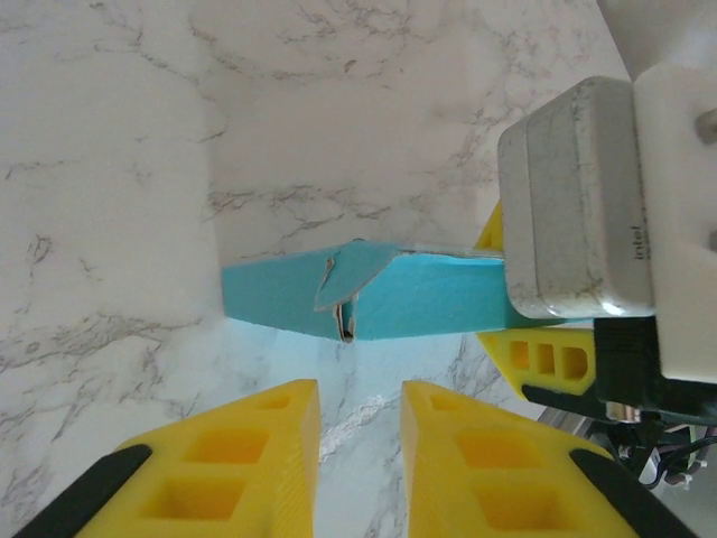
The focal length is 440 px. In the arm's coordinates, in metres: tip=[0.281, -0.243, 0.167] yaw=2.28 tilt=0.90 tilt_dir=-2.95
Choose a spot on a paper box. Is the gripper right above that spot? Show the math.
Paper box: pixel (281, 300)
Where the gripper would land: (199, 382)
Offset right in the picture: about 0.010 m
Offset up in the picture: about 0.033 m
Picture right, in the arm's axes = (cos(yaw), sin(yaw)) = (cos(2.28), sin(2.28)) = (-0.651, 0.759)
Picture up, in the arm's axes = (-sin(yaw), cos(yaw)) = (-0.759, -0.651)
Move = offset right * picture right + offset up * picture up = 0.010 * (-0.651, 0.759) + 0.033 * (-0.759, -0.651) = (-0.032, -0.014) m
Target = tip + move = (0.281, -0.243) + (-0.032, -0.014) = (0.249, -0.257) m
Distance to move = sqrt((-0.032)^2 + (-0.014)^2) = 0.035 m
Lined up (within 0.02 m)? 0.035 >= 0.02, so no
